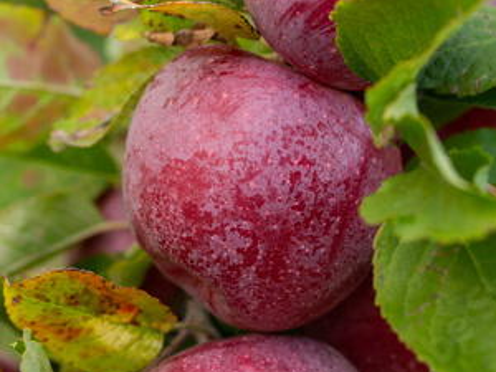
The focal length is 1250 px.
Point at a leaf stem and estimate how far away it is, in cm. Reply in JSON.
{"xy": [65, 245], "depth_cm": 41.8}
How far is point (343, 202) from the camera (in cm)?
32.1
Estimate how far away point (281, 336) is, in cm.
35.1
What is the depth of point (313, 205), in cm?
31.8
